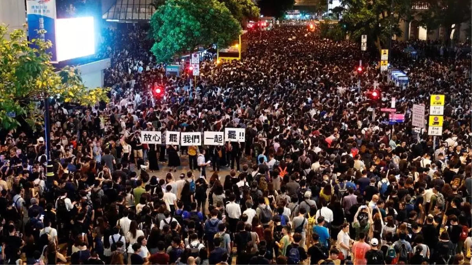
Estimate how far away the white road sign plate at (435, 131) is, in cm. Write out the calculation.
Opposite edges: (427, 130), (442, 131)
Actual size ≈ 38.5 cm
Apparent size = √((442 - 427)² + (131 - 130)²) = 15 px
Focal length ≈ 640 px
Depth = focal length × actual size / apparent size = 640 × 38.5 / 15 = 1642.7 cm
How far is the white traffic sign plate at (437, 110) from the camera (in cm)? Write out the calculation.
Opposite edges: (429, 110), (443, 110)
Actual size ≈ 38.4 cm
Apparent size = 443 - 429 = 14 px
Depth = focal length × actual size / apparent size = 640 × 38.4 / 14 = 1755.4 cm
